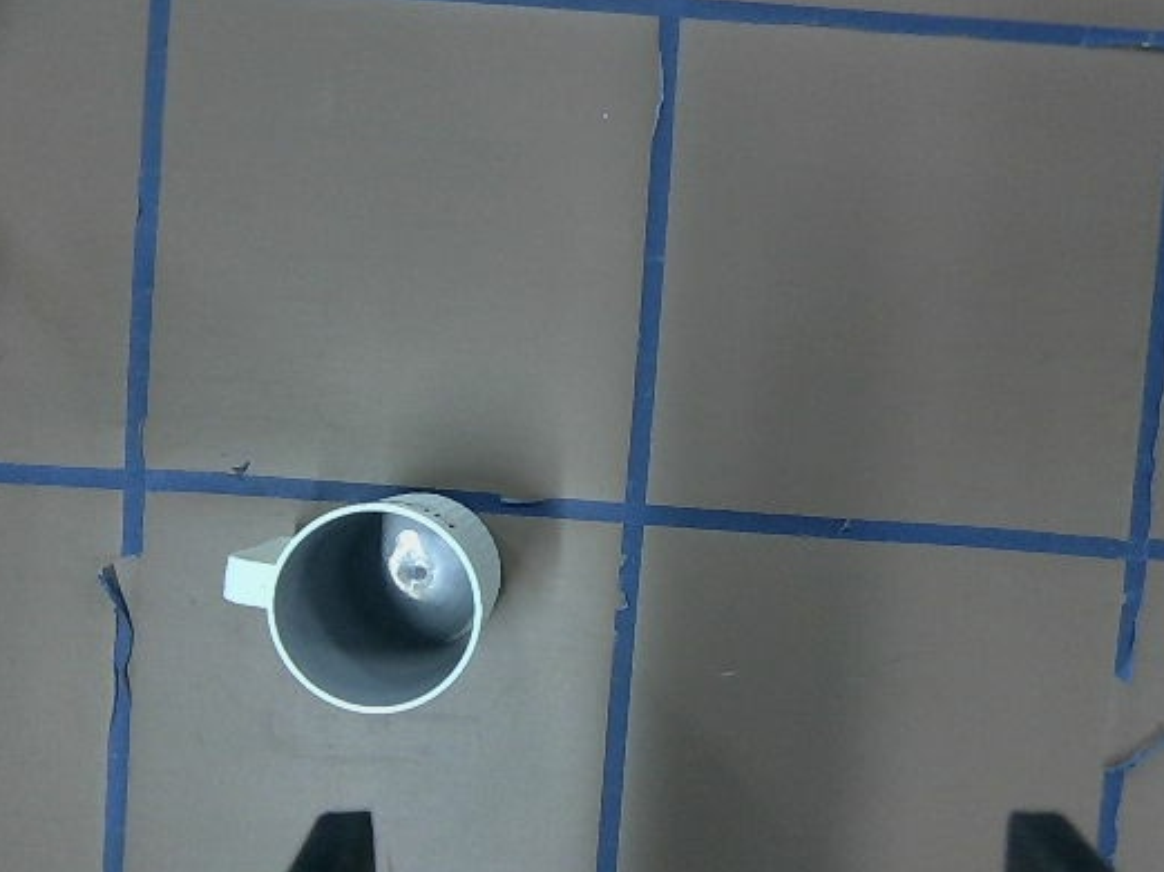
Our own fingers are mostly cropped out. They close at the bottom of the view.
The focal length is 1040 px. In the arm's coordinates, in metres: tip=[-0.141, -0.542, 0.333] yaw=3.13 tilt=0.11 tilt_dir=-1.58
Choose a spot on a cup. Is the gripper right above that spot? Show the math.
Cup: at (376, 598)
Where the gripper would land: (635, 587)
Gap right in the image ≈ -0.124 m
Gap up in the image ≈ -0.002 m
Image right, in the arm's axes = (cos(yaw), sin(yaw)) = (cos(3.13), sin(3.13)) = (-1.000, 0.012)
Image up, in the arm's axes = (-sin(yaw), cos(yaw)) = (-0.012, -1.000)
Move = gap right × image right + gap up × image up = -0.124 × (-1.000, 0.012) + (-0.002) × (-0.012, -1.000) = (0.124, 0.001) m
New position = tip + move = (-0.141, -0.542) + (0.124, 0.001) = (-0.017, -0.541) m
Length of the move = √(0.124² + 0.001²) = 0.124 m
Lined up (within 0.02 m)? 0.124 ≥ 0.02, so no
